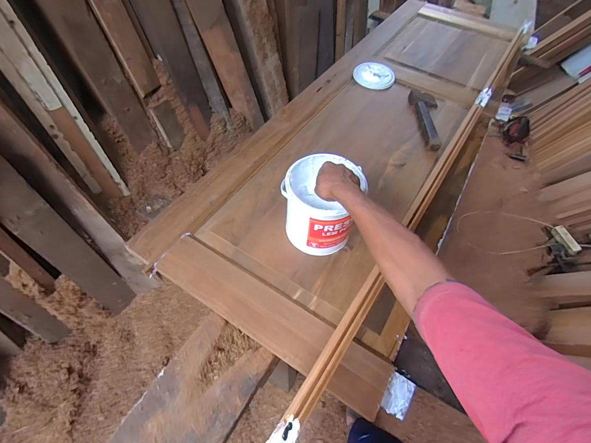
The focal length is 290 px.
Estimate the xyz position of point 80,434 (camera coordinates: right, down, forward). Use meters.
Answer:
(-0.767, 0.762, 1.049)

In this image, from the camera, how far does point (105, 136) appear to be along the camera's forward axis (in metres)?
1.00

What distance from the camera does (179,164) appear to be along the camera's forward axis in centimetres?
121.0

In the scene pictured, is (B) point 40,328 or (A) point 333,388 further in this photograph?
(B) point 40,328

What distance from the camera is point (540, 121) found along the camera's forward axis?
1.83 metres

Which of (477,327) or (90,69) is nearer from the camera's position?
(477,327)

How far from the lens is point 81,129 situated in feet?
3.01

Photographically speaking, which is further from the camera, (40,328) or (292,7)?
(292,7)

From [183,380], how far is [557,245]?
1986mm

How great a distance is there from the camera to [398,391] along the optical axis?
1.962ft

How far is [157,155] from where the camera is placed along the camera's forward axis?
1.14m

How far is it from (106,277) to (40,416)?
1.625 feet

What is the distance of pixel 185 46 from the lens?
1.09m

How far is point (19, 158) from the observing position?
2.633 ft

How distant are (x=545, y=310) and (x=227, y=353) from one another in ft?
5.18

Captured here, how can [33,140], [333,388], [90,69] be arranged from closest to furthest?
1. [333,388]
2. [33,140]
3. [90,69]

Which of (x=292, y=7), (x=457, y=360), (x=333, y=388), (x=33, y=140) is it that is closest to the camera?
(x=457, y=360)

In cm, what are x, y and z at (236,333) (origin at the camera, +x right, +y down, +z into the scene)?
(-13.7, 26.1, 68.2)

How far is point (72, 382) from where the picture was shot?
107.0 centimetres

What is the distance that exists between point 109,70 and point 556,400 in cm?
121.7

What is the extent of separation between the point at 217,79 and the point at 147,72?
0.27 metres

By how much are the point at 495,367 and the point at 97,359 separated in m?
1.35

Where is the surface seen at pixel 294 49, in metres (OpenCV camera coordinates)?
(-0.005, -0.841, 1.440)
